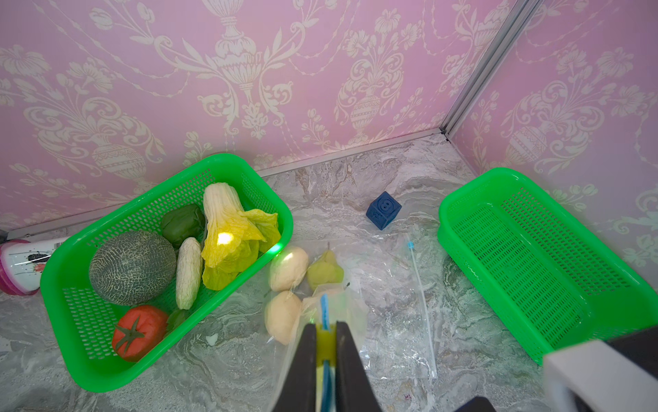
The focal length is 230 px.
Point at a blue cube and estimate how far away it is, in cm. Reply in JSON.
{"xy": [383, 209], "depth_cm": 52.6}
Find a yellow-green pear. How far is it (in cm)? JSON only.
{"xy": [325, 273], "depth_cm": 44.1}
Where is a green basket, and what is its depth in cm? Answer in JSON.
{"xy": [57, 314], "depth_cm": 34.9}
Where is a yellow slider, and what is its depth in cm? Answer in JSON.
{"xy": [325, 341], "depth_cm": 8.9}
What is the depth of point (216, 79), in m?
0.41
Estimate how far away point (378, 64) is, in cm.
49.9
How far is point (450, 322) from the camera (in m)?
0.47
